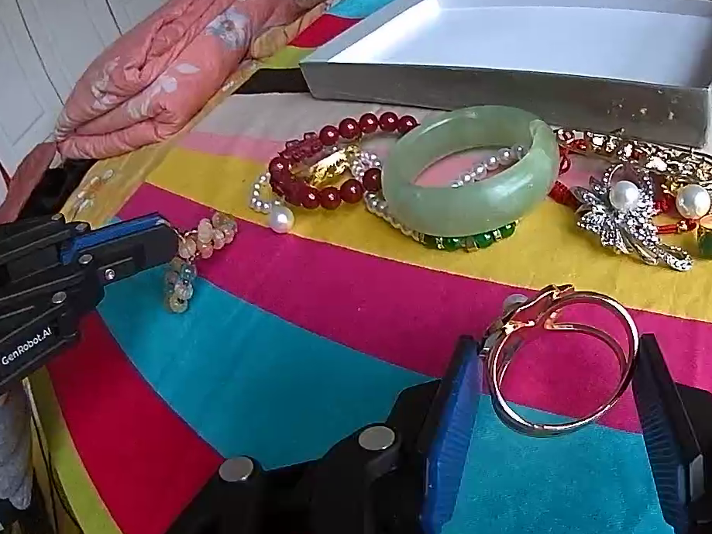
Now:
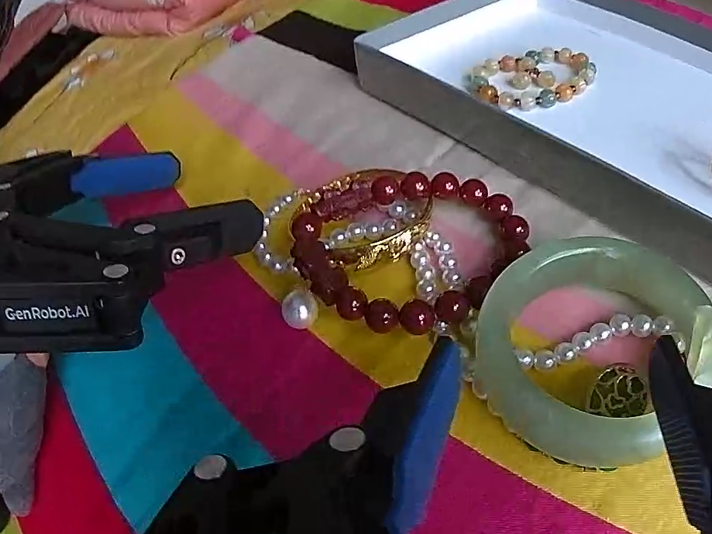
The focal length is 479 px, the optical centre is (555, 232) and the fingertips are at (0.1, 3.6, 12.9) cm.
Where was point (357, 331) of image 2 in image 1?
[319, 220]
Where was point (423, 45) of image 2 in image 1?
[353, 55]
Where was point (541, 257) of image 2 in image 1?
[421, 129]
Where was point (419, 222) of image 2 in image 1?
[351, 145]
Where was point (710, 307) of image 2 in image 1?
[539, 121]
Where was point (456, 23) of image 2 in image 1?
[375, 34]
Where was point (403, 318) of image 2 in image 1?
[343, 195]
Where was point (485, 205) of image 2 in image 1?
[397, 126]
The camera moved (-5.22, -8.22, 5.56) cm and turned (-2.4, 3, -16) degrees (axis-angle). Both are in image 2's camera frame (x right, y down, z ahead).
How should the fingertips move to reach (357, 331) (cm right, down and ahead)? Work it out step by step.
In image 1: (319, 220)
Lens distortion: too large to triangulate
Depth by eye ≈ 15.5 cm
Right of the camera ≈ -7.0 cm
Down from the camera ≈ 3.5 cm
From the fingertips = (right, down, depth) - fingertips = (-7.0, 3.5, 15.5) - (0.1, 3.6, 12.9) = (-7.1, -0.1, 2.6) cm
Between the fingers? no
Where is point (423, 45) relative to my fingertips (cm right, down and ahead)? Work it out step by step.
In image 1: (353, 55)
Lens distortion: too large to triangulate
Depth by eye ≈ 27.1 cm
Right of the camera ≈ -8.2 cm
Down from the camera ≈ -11.5 cm
From the fingertips = (right, down, depth) - fingertips = (-8.2, -11.5, 27.1) - (0.1, 3.6, 12.9) = (-8.3, -15.1, 14.2) cm
Between the fingers? no
